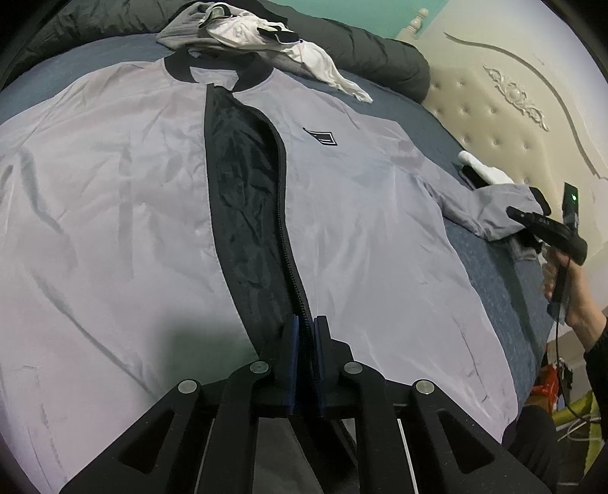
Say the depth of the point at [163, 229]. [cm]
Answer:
Approximately 11.5 cm
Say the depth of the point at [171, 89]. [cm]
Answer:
Approximately 16.6 cm
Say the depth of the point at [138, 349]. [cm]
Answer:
Approximately 8.1 cm
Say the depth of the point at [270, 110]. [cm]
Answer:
Approximately 23.6 cm
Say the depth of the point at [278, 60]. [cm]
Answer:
Approximately 35.9 cm
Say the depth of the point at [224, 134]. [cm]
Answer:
Approximately 18.1 cm
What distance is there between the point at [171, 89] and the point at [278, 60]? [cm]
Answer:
Approximately 32.1 cm
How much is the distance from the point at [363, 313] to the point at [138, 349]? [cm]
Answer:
Approximately 13.3 cm
